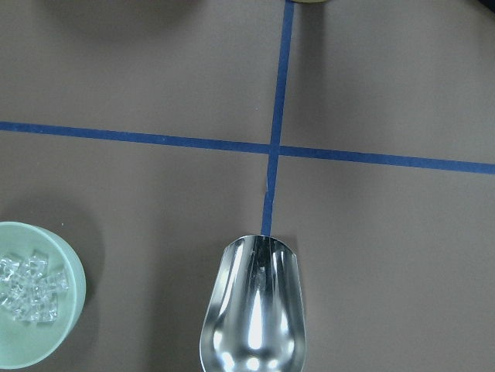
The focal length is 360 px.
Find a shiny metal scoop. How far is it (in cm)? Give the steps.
Position in the image: (253, 327)
Opposite edges: (209, 303), (302, 303)
Apparent size = 302 − 209 = 93 px
Actual size ≈ 9.1 cm
Depth = focal length × actual size / apparent size = 360 × 9.1 / 93 = 35.2 cm
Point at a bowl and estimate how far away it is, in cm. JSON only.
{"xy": [26, 341], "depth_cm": 37.4}
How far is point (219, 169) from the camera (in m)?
0.378
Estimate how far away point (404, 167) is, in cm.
36.3
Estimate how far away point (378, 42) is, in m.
0.369
